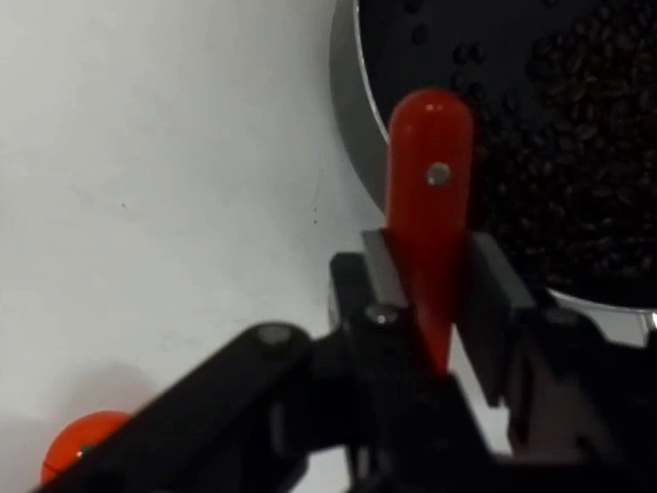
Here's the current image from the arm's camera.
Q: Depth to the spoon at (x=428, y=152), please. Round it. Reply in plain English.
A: It's about 6 inches away.
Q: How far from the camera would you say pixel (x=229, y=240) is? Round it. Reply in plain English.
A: 15 inches from the camera.
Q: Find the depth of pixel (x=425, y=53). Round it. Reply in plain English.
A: It's about 16 inches away.
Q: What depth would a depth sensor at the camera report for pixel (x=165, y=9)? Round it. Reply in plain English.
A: It's roughly 16 inches from the lens.
